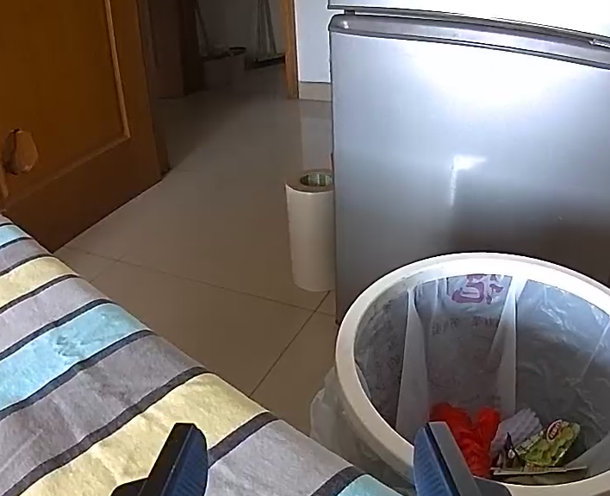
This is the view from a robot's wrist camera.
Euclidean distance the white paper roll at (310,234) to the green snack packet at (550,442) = 78.6 cm.
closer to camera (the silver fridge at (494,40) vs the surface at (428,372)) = The surface at (428,372).
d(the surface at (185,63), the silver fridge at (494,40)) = 267.0 cm.
